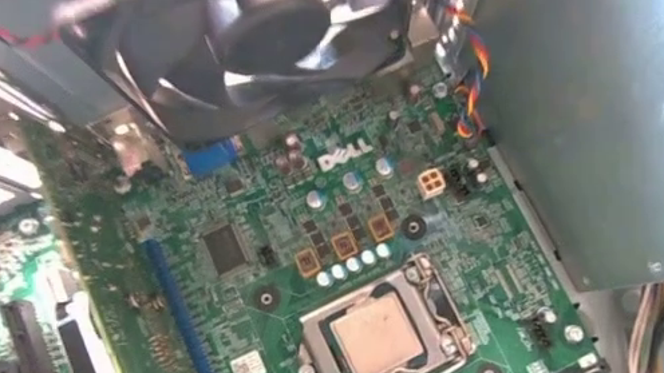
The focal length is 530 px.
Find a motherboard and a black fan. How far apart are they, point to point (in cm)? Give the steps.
Motherboard: pixel (325, 260), depth ≈ 24.8 cm
Black fan: pixel (237, 35), depth ≈ 15.1 cm
Gap in the image plane ≈ 7.4 cm
Depth gap = 24.8 − 15.1 = 9.7 cm
Straight-line distance = √(gap in the image plane² + depth gap²) = √(7.4² + 9.7²) = 12.2 cm
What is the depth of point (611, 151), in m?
0.179
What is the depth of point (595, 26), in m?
0.156
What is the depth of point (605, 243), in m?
0.212
